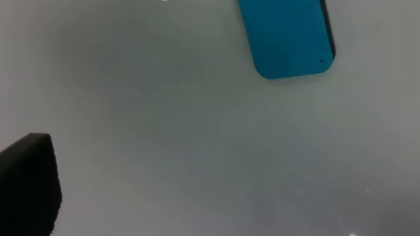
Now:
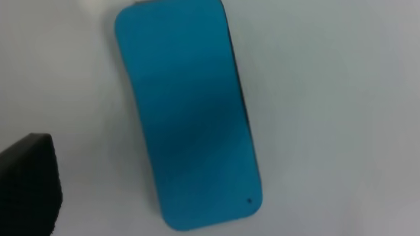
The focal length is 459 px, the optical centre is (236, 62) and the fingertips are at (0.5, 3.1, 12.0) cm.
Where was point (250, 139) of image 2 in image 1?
[322, 10]
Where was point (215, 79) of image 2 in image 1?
out of view
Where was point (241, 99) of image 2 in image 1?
out of view
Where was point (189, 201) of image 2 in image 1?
[273, 56]
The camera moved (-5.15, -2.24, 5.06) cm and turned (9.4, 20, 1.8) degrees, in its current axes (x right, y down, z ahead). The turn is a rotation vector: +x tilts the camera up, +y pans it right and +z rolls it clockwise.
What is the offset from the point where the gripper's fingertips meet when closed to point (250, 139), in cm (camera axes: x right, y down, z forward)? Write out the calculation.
Same point in image 1: (322, 10)
Lens distortion: small
Corrected for the turn = (322, 10) rotated by (-9.4, -20, -1.8) degrees = (159, 86)
Shift in x = 159 - 250 = -91 px
Pixels from centre = 159 - 236 = -77 px
Depth = (focal length × move right - pixels from centre × move ahead) / shift = (459 × (-5.15) - (-77) × 5.06) / (-91) = (-2363.85 - (-389.62)) / (-91) = -1974.23 / (-91) = 21.7 cm
Right of the camera = (x - centre x) × depth / focal length = (250 - 236) × 21.7 / 459 = 0.7 cm
Down from the camera = (y - centre y) × depth / focal length = (139 - 62) × 21.7 / 459 = 3.6 cm
From the fingertips = (right, down, depth) - fingertips = (0.7, 3.6, 21.7) - (0.5, 3.1, 12.0) = (0.2, 0.5, 9.7) cm
Between the fingers? no
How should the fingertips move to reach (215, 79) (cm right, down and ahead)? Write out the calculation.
Same point in image 1: out of view, so can't triangulate
Depth ≈ 20.6 cm
Right of the camera = (x - centre x) × depth / focal length = (215 - 236) × 20.6 / 459 = -0.9 cm
Down from the camera = (y - centre y) × depth / focal length = (79 - 62) × 20.6 / 459 = 0.8 cm
From the fingertips = (right, down, depth) - fingertips = (-0.9, 0.8, 20.6) - (0.5, 3.1, 12.0) = (-1.4, -2.3, 8.6) cm
Between the fingers? no
